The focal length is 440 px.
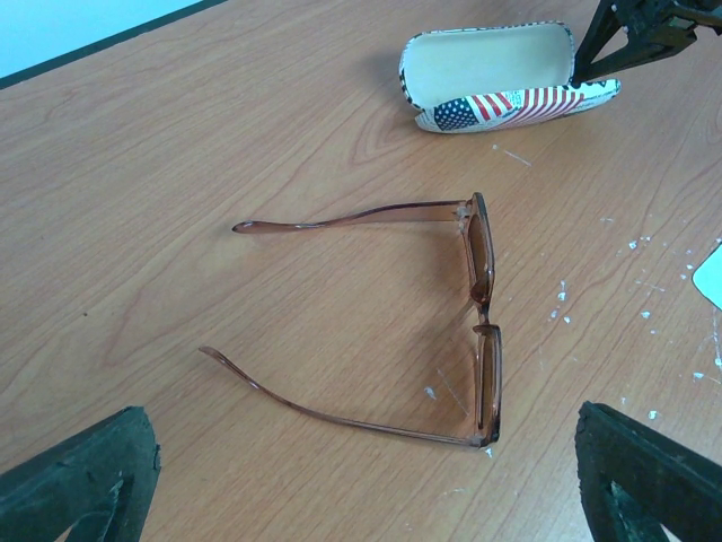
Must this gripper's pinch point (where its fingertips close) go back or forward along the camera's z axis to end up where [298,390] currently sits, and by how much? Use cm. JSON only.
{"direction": "forward", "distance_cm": 13.9}

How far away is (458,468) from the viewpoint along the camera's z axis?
0.23 metres

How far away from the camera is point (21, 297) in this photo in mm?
234

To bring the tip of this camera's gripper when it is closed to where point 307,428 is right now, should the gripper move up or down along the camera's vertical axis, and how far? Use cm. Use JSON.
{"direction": "down", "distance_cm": 4.5}

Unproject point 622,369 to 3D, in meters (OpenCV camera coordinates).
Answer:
(0.164, 0.060, 0.270)

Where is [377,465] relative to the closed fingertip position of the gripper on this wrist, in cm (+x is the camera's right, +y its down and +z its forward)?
(0.9, 6.3, 12.8)

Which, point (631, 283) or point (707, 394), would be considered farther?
point (631, 283)

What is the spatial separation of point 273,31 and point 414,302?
10.46 inches

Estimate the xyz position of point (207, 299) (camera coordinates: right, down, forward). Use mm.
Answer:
(-85, 15, 250)

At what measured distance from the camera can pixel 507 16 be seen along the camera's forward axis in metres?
0.44

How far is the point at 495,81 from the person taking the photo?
35.6 centimetres

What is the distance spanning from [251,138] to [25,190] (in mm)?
142

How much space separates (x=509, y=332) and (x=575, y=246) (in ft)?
0.30

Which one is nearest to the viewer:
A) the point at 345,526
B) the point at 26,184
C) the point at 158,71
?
the point at 345,526

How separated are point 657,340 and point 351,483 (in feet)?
0.71

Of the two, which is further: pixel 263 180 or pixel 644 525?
pixel 263 180

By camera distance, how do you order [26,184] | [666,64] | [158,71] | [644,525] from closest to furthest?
[644,525] → [26,184] → [158,71] → [666,64]

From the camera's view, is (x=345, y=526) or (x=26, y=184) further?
(x=26, y=184)

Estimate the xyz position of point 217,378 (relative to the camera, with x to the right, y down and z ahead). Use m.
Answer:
(-0.073, 0.056, 0.231)

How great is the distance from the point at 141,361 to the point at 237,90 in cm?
21.1

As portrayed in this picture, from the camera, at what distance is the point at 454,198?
315 mm

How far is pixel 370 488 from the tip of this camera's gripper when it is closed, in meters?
0.14

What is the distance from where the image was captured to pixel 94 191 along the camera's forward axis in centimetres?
27.1

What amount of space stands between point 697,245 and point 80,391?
41.9cm

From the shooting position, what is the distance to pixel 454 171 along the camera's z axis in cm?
32.7

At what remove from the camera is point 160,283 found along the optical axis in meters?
0.25

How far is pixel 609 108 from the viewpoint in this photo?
0.39 m
